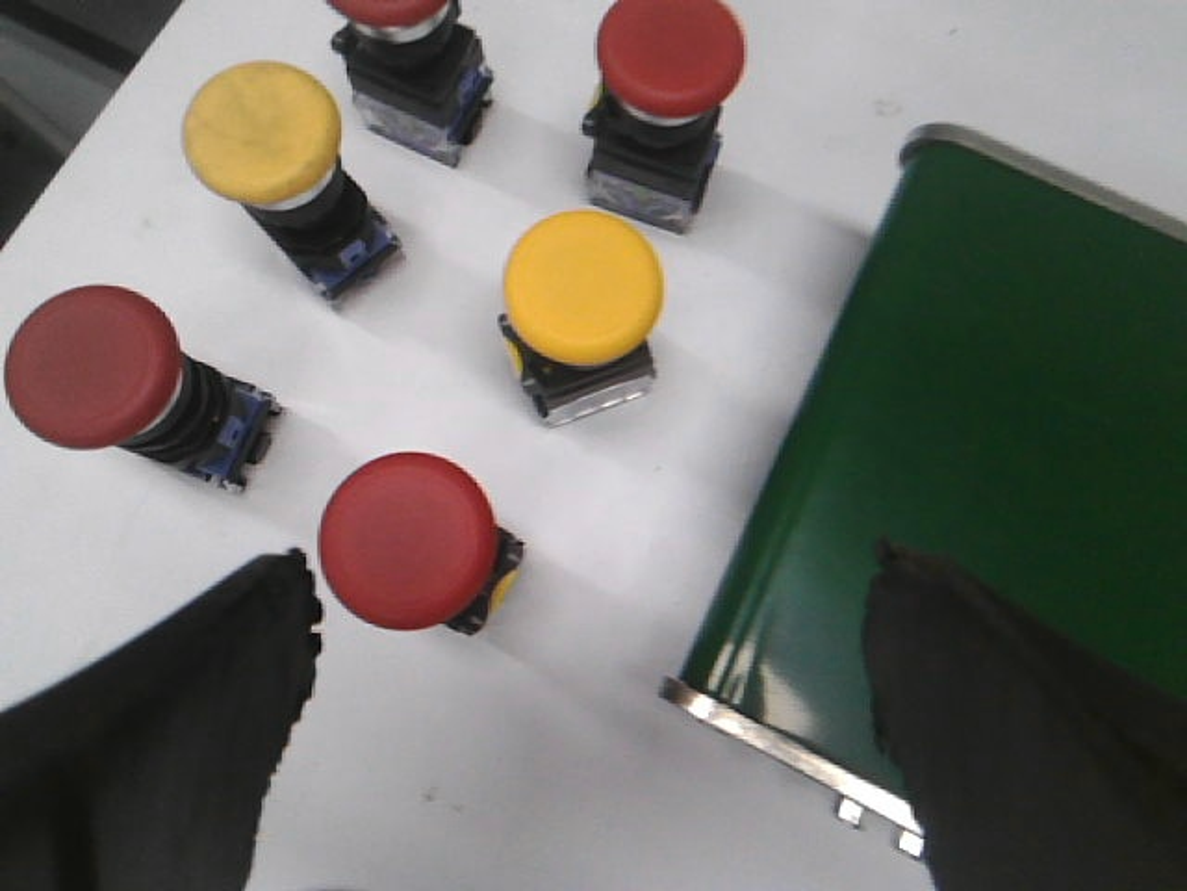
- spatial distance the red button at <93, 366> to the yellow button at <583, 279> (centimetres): 11.1
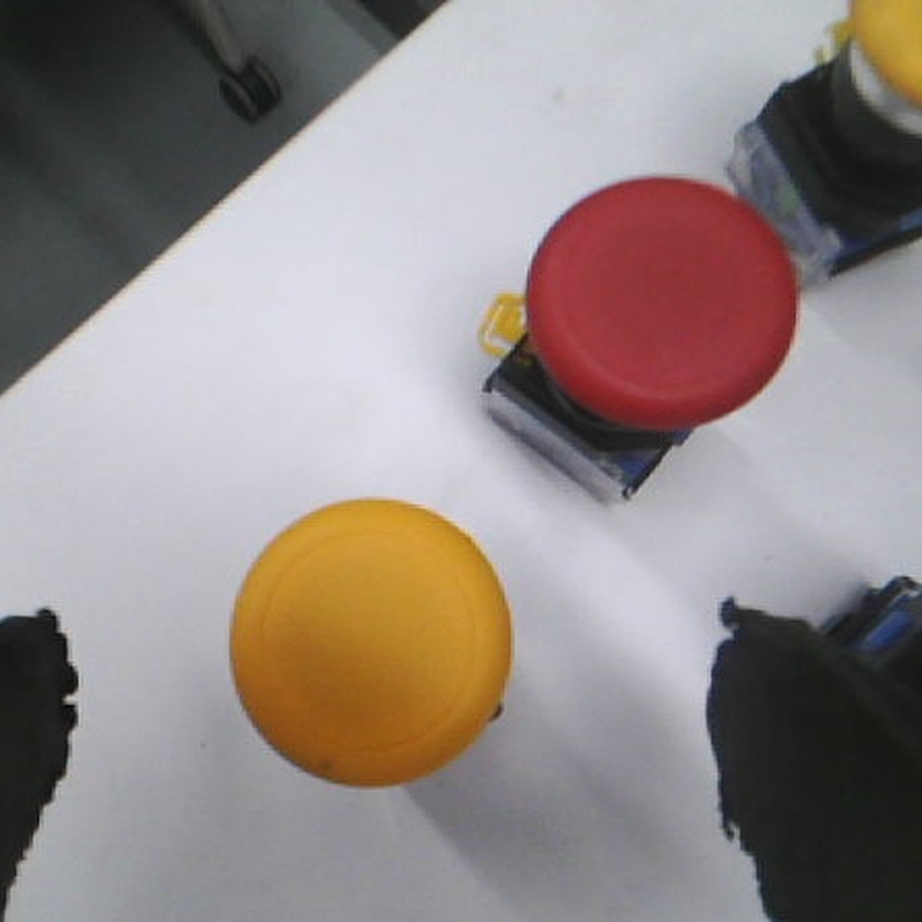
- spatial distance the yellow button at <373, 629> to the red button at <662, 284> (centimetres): 6.3
